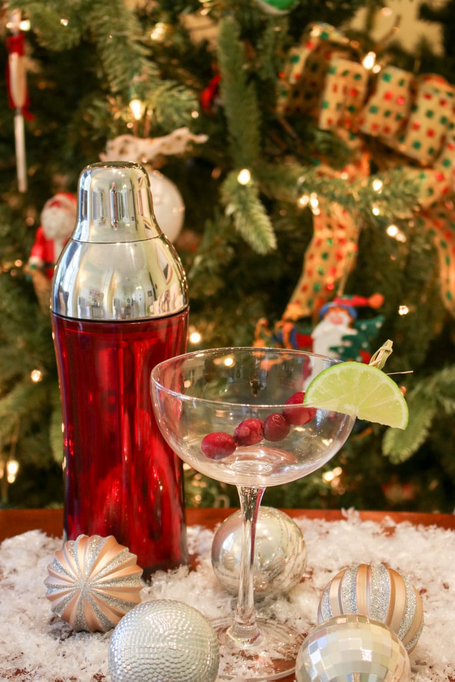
Depth reading at the santa figurine ornament located at column 51, row 242 in cm? Number only.
94.4

At what distance from the camera does the silver shaker lid appear in cm? Number only.
59.3

Kindly provide the distance between the santa figurine ornament located at column 51, row 242 and point column 151, row 251. Measure in cm. Number only.
36.3

What distance separates point column 6, row 368 from the camera in cm? Number only.
102.3

How far is point column 6, row 368 to the silver shaker lid located at column 117, row 251 in cm? Number only.
46.1

